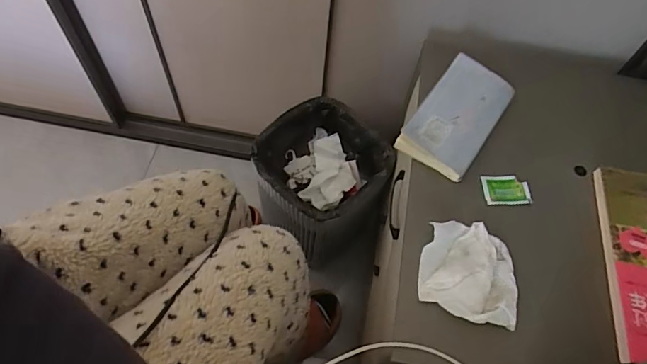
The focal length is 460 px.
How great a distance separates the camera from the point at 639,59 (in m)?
0.760

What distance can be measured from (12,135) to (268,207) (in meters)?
0.802

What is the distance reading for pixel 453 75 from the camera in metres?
0.627

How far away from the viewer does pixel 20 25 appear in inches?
36.25

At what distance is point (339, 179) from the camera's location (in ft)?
2.914

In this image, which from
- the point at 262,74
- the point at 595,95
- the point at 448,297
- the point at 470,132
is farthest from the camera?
the point at 262,74

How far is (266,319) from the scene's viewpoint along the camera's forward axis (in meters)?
0.482

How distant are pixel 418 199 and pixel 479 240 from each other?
0.096 metres

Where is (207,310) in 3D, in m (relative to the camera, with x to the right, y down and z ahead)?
(-0.114, 0.126, 0.450)

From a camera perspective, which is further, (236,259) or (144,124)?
(144,124)

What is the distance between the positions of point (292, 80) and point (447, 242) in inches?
28.92

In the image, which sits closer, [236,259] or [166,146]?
[236,259]

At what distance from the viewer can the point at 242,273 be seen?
489 millimetres

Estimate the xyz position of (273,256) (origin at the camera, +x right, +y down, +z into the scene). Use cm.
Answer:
(-5.7, 8.4, 52.1)

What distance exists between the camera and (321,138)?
931 mm

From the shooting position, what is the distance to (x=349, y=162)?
37.27 inches

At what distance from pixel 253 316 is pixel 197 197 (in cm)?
16.7

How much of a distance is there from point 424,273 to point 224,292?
223 millimetres

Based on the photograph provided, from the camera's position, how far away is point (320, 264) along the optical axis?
103.3cm

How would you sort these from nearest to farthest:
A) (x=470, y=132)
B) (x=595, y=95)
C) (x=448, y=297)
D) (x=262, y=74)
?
(x=448, y=297) → (x=470, y=132) → (x=595, y=95) → (x=262, y=74)

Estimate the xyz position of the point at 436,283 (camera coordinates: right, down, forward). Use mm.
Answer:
(125, 112, 508)

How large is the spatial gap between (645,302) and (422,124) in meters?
0.317
